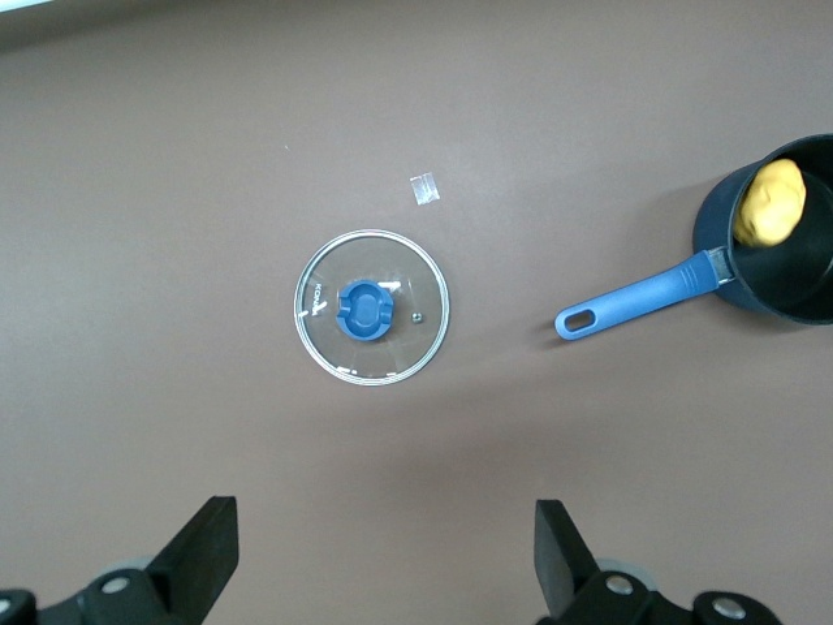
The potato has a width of 0.05 metres.
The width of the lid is 0.17 metres.
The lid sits 0.55 metres from the camera.
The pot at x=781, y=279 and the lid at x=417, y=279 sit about 0.38 metres from each other.
